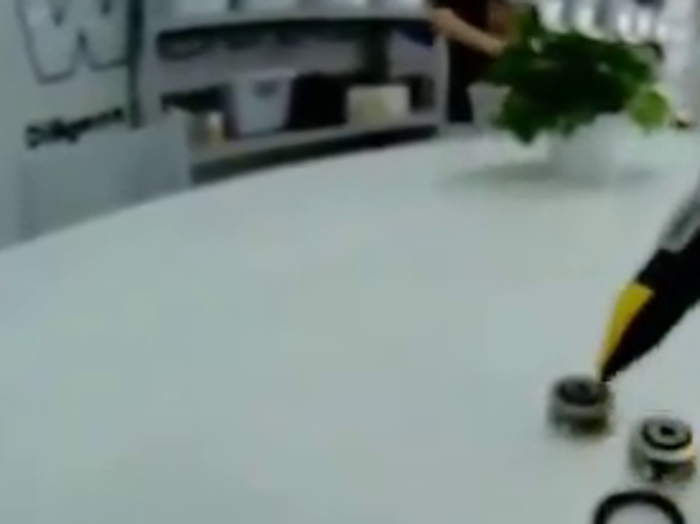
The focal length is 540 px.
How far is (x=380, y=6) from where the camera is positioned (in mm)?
2339

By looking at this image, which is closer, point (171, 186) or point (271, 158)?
point (171, 186)

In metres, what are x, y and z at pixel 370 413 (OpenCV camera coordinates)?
(0.010, 0.096, 0.343)

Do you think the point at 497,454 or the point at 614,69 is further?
the point at 614,69

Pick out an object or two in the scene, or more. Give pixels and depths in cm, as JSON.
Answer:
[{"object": "potted plant", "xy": [574, 72], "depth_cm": 82.4}]

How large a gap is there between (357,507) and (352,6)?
2371 millimetres

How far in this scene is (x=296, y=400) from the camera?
36.8 cm

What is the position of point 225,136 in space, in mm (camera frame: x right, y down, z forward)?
(-610, -572, 2453)

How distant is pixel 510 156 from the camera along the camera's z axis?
46.04 inches

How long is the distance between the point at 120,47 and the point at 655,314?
8.765 ft

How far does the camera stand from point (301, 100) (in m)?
2.54

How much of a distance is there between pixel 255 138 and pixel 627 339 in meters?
2.23

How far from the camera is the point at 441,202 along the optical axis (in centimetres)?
83.0

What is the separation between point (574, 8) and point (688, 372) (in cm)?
359.4

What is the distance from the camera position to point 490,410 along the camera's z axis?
0.33m

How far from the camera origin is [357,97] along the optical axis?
8.422 ft

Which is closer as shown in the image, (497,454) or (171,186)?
(497,454)

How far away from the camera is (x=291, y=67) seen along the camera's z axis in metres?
2.77
